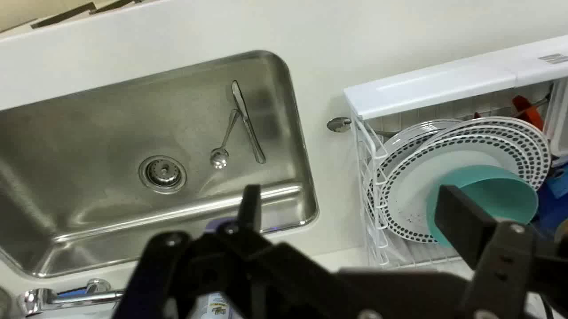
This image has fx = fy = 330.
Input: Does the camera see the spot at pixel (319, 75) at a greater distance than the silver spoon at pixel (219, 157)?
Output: No
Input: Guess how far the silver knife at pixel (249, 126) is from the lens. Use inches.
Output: 29.0 inches
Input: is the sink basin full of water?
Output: no, it isn't
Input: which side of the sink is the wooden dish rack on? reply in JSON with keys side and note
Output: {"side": "right", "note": "the rack is white wire, not wooden"}
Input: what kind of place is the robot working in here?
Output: a kitchen sink area
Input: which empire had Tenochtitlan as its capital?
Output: the Aztec Empire
